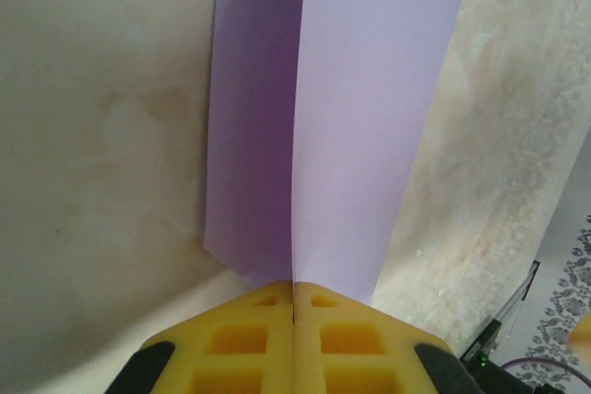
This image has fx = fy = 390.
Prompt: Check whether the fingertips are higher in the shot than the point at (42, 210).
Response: No

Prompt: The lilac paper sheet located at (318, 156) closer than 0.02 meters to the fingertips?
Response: No

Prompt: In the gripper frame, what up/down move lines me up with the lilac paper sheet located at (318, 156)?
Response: Up 0.025 meters

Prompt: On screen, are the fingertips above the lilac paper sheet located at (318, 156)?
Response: No

